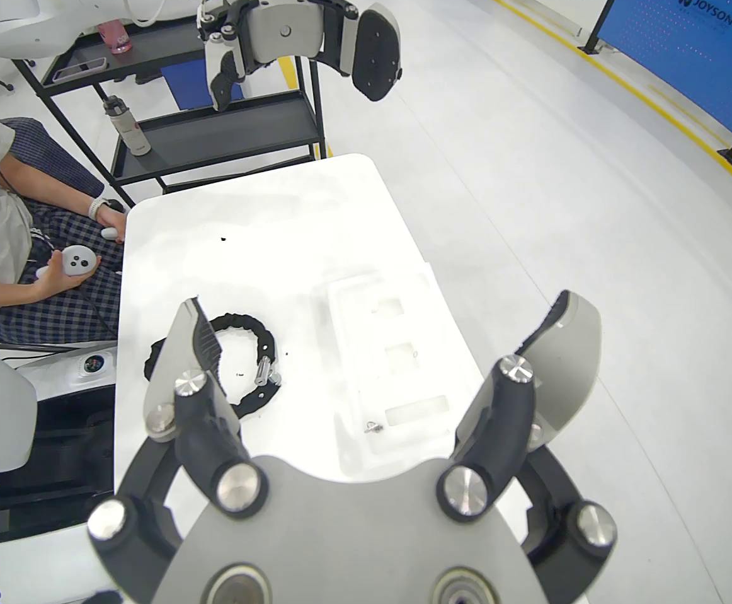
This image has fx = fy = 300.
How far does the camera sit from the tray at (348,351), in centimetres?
53.3 cm

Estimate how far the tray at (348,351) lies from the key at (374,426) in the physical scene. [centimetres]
13.5 cm

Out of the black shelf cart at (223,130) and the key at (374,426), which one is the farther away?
the black shelf cart

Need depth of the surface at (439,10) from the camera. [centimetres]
265.6 cm

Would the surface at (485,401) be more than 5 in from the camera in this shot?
no

